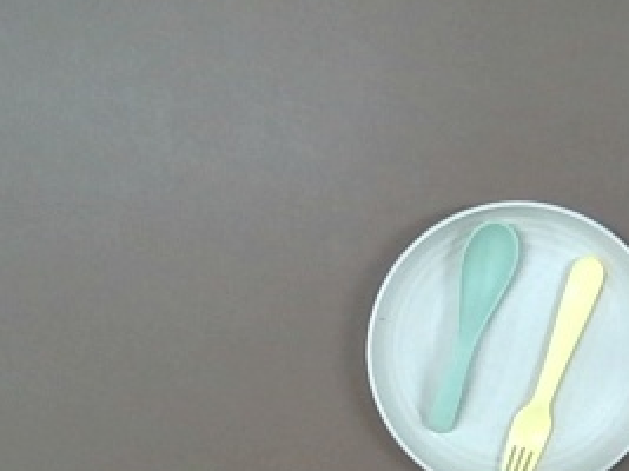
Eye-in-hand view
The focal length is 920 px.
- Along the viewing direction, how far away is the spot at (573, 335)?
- 0.591 m
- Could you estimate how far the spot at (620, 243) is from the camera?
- 0.583 m
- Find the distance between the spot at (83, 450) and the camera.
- 0.657 m
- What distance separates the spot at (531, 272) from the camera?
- 0.603 m
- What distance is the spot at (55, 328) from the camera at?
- 0.657 m
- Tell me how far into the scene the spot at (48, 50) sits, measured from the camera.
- 0.651 m
